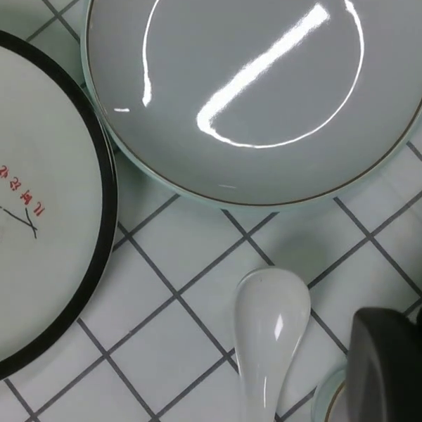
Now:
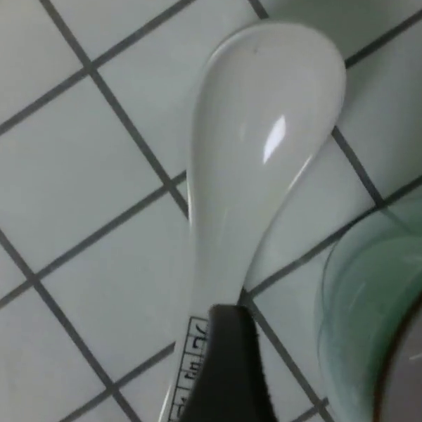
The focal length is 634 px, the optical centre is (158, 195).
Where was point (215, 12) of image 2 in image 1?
[240, 259]
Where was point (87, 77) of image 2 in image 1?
[175, 300]
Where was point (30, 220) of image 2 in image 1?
[151, 383]
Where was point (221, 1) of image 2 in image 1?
[243, 253]
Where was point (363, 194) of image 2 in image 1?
[340, 352]
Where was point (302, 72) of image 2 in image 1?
[285, 291]
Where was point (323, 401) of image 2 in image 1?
out of view
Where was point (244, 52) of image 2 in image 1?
[254, 284]
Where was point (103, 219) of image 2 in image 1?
[191, 379]
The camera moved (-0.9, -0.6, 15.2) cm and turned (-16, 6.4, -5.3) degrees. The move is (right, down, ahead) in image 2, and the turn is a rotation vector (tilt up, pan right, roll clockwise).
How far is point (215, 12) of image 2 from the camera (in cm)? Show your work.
Same point in image 1: (240, 259)
Lens distortion: small
Without the rotation = (240, 259) rotated by (16, -6.4, 5.3) degrees = (171, 85)
Disparity in y = 85 − 12 = 73 px
Pixels from centre = 85 − 195 = -110 px
Depth = (focal length × move down − pixels from centre × move ahead) / disparity = (634 × (-0.6) − (-110) × 15.2) / 73 = (-380.4 − (-1672)) / 73 = 1291.6 / 73 = 17.7 cm
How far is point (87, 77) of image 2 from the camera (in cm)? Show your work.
Same point in image 1: (175, 300)
Lens distortion: small
Without the rotation = (175, 300) rotated by (16, -6.4, 5.3) degrees = (102, 120)
Disparity in y = 120 − 77 = 43 px
Pixels from centre = 120 − 195 = -75 px
Depth = (focal length × move down − pixels from centre × move ahead) / disparity = (634 × (-0.6) − (-75) × 15.2) / 43 = (-380.4 − (-1140)) / 43 = 759.6 / 43 = 17.7 cm
